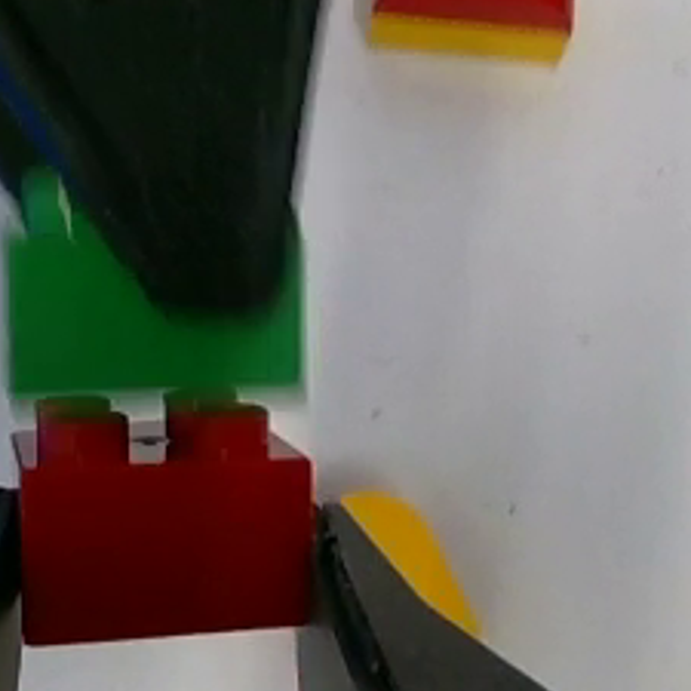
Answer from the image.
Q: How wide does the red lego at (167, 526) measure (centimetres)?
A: 3.1 centimetres
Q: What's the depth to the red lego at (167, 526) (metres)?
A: 0.128 metres
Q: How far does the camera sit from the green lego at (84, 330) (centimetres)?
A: 12.4 centimetres
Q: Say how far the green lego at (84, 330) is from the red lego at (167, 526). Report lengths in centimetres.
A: 2.3 centimetres
